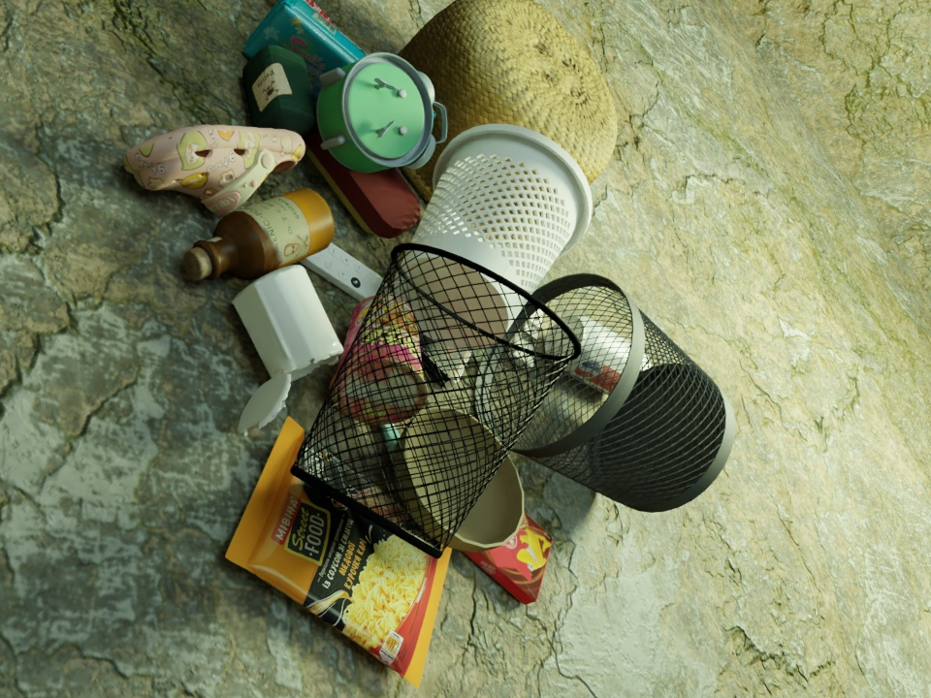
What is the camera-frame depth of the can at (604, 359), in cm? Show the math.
Edge pixels: (567, 322), (650, 367)
Physical span across the line of sight: about 12.6 cm
Span in the image = sqrt((650 - 567)^2 + (367 - 322)^2) = 94 px
Focal length: about 890 px
Distance from the camera = focal length * physical span / span in the image = 890 * 12.6 / 94 = 119.3 cm
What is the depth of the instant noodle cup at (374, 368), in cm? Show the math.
Edge pixels: (381, 295), (381, 426)
Physical span across the line of sight: about 13.4 cm
Span in the image = 426 - 295 = 131 px
Distance from the camera = focal length * physical span / span in the image = 890 * 13.4 / 131 = 91.0 cm
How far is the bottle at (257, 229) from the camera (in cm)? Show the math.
Edge pixels: (182, 271), (331, 212)
Physical span across the line of sight: about 15.7 cm
Span in the image = sqrt((331 - 182)^2 + (271 - 212)^2) = 160 px
Distance from the camera = focal length * physical span / span in the image = 890 * 15.7 / 160 = 87.3 cm
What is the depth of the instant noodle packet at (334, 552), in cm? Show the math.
Edge pixels: (287, 418), (416, 685)
Physical span across the line of sight: about 27.1 cm
Span in the image = sqrt((416 - 287)^2 + (685 - 418)^2) = 297 px
Distance from the camera = focal length * physical span / span in the image = 890 * 27.1 / 297 = 81.2 cm
